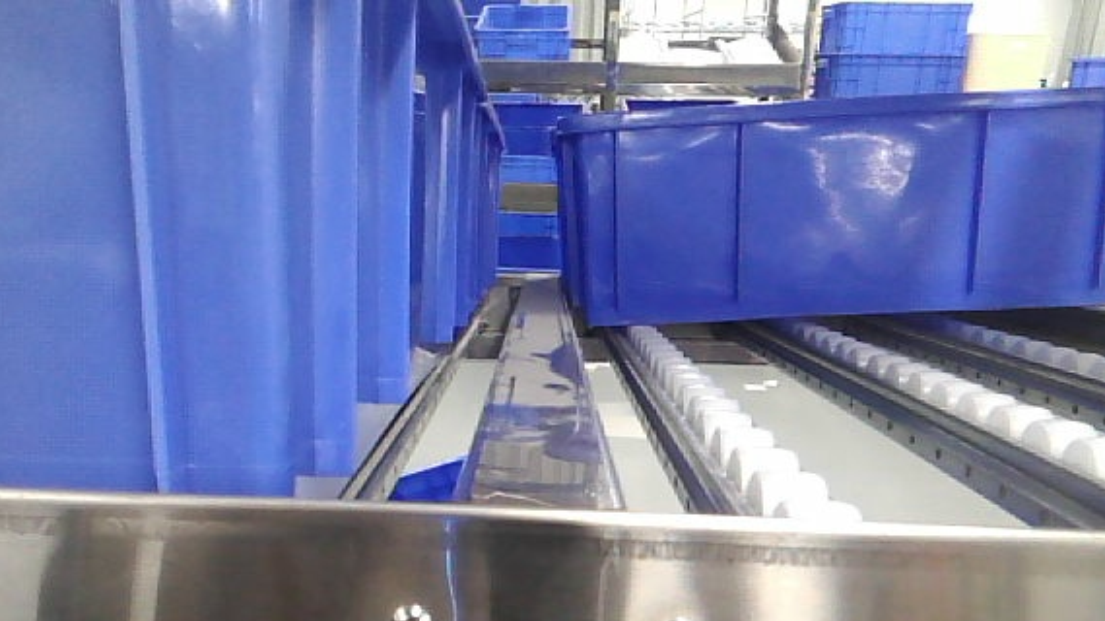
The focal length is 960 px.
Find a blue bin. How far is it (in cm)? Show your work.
Location: (940, 202)
Edge pixels: (833, 101), (842, 313)
Apparent span = √((842 - 833)² + (313 - 101)²) = 212 px
True span ≈ 16.8 cm
Depth = focal length × true span / apparent span = 960 × 16.8 / 212 = 76.1 cm
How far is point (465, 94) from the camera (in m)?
0.53
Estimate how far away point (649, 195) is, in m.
0.77
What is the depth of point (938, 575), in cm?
20.2
